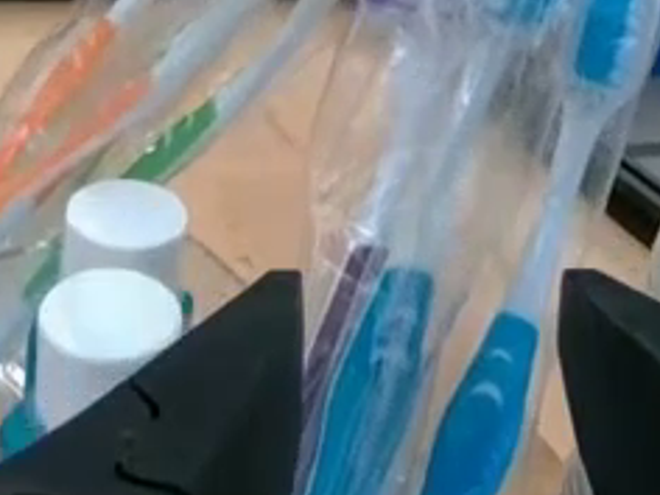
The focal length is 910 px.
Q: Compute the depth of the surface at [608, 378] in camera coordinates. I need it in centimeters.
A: About 9 cm from the camera.
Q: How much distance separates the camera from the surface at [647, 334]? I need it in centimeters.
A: Roughly 9 cm.
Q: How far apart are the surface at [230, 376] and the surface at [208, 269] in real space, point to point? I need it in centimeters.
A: Approximately 24 cm.
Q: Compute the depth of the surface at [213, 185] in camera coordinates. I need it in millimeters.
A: Its depth is about 368 mm.
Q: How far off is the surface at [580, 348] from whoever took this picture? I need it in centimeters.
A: The depth is 10 cm.
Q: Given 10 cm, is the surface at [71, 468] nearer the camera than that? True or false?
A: true
